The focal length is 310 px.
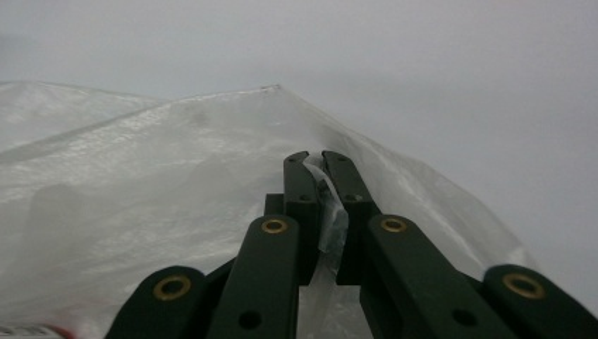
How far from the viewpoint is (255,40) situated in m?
0.157

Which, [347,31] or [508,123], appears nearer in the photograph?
[508,123]

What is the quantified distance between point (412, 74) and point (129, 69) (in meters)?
0.140

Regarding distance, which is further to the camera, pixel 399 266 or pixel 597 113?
pixel 597 113

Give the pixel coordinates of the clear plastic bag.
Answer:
(175, 185)

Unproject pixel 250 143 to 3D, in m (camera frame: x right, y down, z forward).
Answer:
(-0.021, -0.012, 0.136)

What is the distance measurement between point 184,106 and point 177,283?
9.8 cm

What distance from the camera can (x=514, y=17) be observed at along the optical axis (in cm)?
14.2

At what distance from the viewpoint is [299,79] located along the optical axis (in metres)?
0.140

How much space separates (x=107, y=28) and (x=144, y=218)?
4.88 inches

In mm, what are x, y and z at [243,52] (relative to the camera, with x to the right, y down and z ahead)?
(-27, -59, 153)

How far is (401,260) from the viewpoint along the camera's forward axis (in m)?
0.062

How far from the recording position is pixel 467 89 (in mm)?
126

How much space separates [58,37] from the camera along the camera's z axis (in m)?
0.180

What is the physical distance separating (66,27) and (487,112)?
0.232 metres

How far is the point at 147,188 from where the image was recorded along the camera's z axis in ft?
0.434

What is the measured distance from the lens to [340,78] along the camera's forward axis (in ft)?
0.449

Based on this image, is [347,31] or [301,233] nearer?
[301,233]
